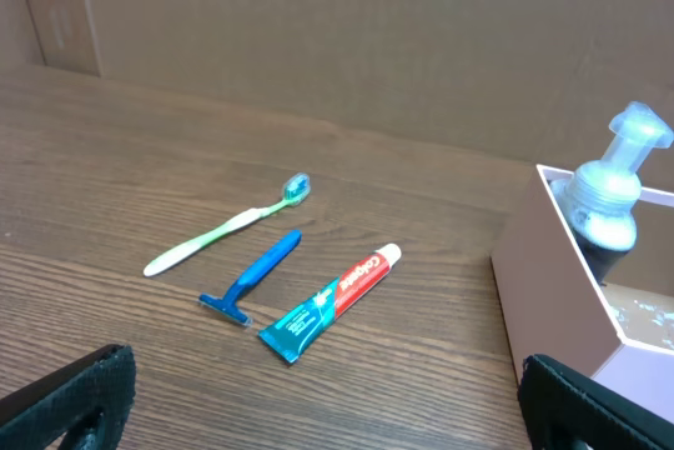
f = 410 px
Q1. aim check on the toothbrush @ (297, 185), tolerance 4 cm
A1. No

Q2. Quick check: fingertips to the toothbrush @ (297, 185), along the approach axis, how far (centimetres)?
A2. About 32.1 cm.

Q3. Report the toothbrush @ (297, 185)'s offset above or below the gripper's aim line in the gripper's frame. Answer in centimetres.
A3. Down 7.3 cm.

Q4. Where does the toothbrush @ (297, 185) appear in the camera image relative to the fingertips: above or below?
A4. Above.

